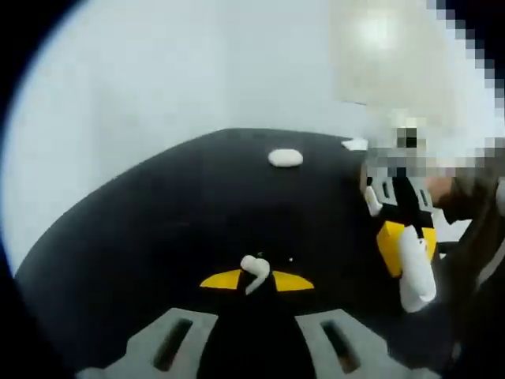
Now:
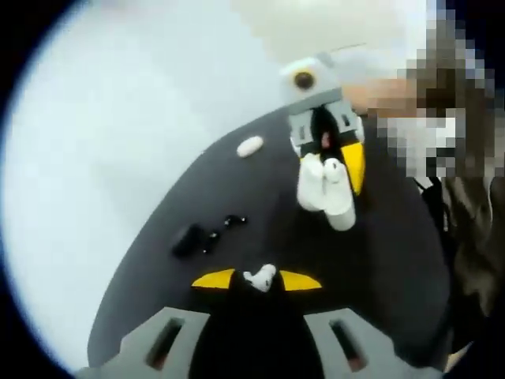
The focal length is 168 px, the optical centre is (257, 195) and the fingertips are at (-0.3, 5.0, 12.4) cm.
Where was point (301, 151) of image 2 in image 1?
[382, 211]
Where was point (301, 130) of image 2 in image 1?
[384, 187]
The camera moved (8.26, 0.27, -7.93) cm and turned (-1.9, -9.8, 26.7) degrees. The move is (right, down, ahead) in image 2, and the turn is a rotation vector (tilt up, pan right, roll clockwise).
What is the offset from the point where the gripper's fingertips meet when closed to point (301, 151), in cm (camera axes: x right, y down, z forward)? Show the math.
In image 1: (382, 211)
Lens distortion: too large to triangulate
Depth by eye ≈ 18.6 cm
Right of the camera ≈ 5.1 cm
Down from the camera ≈ -5.0 cm
Offset = (right, down, depth) - fingertips = (5.1, -5.0, 18.6) - (-0.3, 5.0, 12.4) = (5.4, -10.0, 6.2) cm
Between the fingers? no
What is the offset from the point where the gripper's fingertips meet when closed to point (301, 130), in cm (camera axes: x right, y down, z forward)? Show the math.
In image 1: (384, 187)
Lens distortion: too large to triangulate
Depth by eye ≈ 19.2 cm
Right of the camera ≈ 5.5 cm
Down from the camera ≈ -8.0 cm
Offset = (right, down, depth) - fingertips = (5.5, -8.0, 19.2) - (-0.3, 5.0, 12.4) = (5.8, -13.0, 6.8) cm
Between the fingers? no
